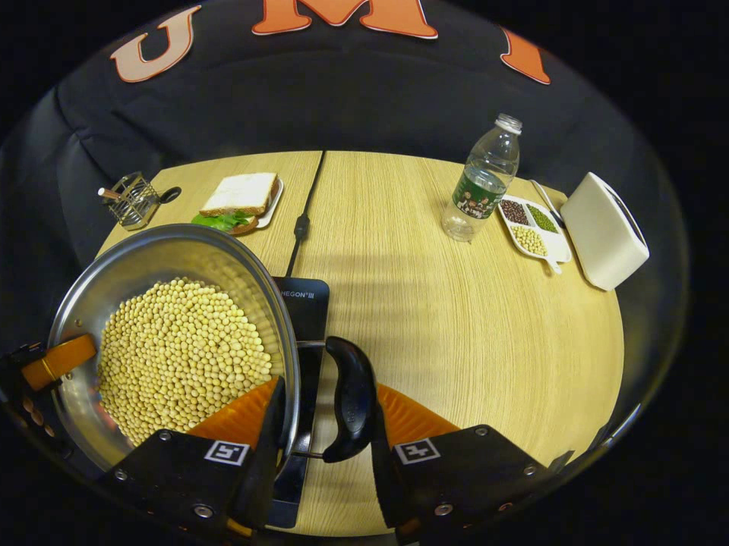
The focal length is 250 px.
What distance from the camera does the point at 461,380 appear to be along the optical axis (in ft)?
0.717

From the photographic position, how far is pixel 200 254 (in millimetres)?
171

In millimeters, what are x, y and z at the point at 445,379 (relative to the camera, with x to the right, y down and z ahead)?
(87, 120, 218)

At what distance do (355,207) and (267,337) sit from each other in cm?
25.4

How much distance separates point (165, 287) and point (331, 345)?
18.5 centimetres

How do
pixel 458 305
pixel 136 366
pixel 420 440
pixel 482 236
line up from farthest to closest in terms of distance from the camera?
pixel 482 236 > pixel 458 305 > pixel 136 366 > pixel 420 440

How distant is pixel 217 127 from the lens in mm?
383

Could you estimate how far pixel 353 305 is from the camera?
25.9 cm

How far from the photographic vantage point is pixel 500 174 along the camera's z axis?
21.5 cm

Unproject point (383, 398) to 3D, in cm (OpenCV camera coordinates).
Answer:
(1.3, 7.6, 11.5)

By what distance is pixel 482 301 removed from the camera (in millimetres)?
275

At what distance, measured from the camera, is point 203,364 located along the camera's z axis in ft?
0.499

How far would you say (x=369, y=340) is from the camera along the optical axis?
23.7cm

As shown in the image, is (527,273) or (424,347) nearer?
(424,347)

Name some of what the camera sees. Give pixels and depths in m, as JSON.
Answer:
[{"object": "light wood-grain table", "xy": [454, 327], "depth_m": 0.253}, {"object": "sandwich", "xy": [238, 200], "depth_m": 0.282}, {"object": "cooktop", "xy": [305, 303], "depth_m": 0.201}]

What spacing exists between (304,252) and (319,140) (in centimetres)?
35.1

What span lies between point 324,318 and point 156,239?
0.172 metres

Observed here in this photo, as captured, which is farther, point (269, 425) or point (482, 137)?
point (482, 137)
